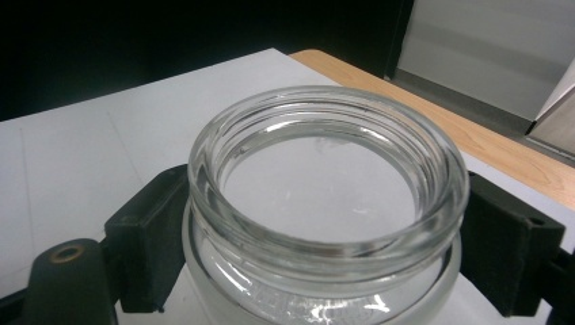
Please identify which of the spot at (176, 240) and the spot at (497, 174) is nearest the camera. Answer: The spot at (176, 240).
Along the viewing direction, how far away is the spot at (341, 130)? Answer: Roughly 0.162m.
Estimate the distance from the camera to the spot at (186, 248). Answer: Roughly 0.081m.
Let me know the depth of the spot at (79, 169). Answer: Roughly 0.310m.
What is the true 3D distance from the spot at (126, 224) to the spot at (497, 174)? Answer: Roughly 0.345m.
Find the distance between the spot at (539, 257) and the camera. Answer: Roughly 0.067m.
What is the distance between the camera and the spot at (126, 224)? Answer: Roughly 0.064m.
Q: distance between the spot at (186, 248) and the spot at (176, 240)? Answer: Roughly 0.004m.
